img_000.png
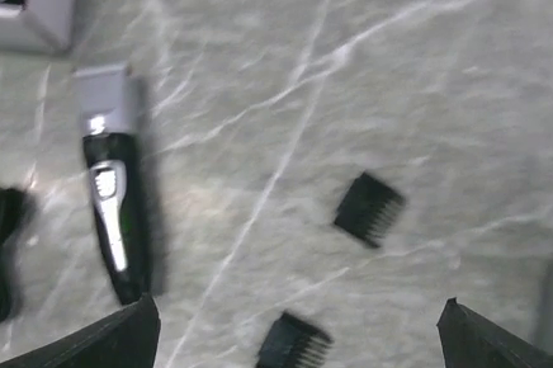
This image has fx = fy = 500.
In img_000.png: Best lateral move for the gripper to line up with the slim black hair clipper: left.
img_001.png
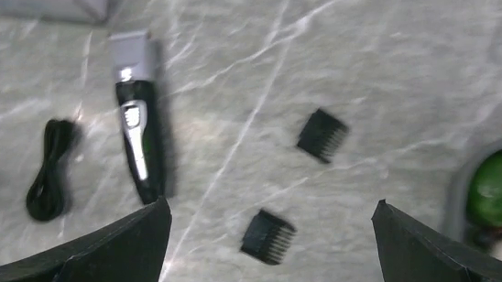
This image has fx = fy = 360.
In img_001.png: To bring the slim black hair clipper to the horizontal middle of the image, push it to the right.
